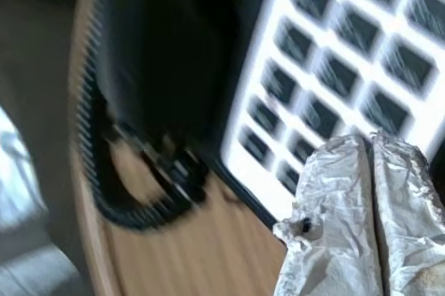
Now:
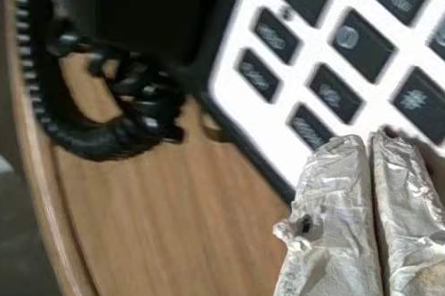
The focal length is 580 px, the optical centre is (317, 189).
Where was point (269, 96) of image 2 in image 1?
[263, 163]
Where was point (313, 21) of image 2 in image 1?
[292, 102]
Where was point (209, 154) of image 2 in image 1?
[232, 218]
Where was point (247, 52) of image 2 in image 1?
[245, 128]
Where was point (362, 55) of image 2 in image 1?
[326, 122]
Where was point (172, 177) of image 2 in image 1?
[203, 241]
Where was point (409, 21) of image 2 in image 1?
[353, 95]
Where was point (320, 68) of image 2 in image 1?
[300, 134]
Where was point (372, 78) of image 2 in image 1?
[334, 137]
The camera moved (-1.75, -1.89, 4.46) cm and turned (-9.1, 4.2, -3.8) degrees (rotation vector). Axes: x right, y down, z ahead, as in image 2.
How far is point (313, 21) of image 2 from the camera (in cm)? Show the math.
Match in image 1: (292, 102)
Lens distortion: small
With the camera's turn undone = (292, 102) rotated by (9.1, -4.2, 3.8) degrees = (257, 1)
Disparity in x = 257 − 313 = -56 px
Pixels from centre = 257 − 317 = -60 px
Depth = (focal length × move right − pixels from centre × move ahead) / disparity = (580 × (-1.75) − (-60) × 4.46) / (-56) = (-1015 − (-267.6)) / (-56) = -747.4 / (-56) = 13.3 cm
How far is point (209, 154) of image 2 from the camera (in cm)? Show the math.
Match in image 1: (232, 218)
Lens distortion: small
With the camera's turn undone = (232, 218) rotated by (9.1, -4.2, 3.8) degrees = (189, 118)
Disparity in y = 118 − 154 = -36 px
Pixels from centre = 118 − 189 = -71 px
Depth = (focal length × move down − pixels from centre × move ahead) / disparity = (580 × (-1.89) − (-71) × 4.46) / (-36) = (-1096.2 − (-316.66)) / (-36) = -779.54 / (-36) = 21.7 cm
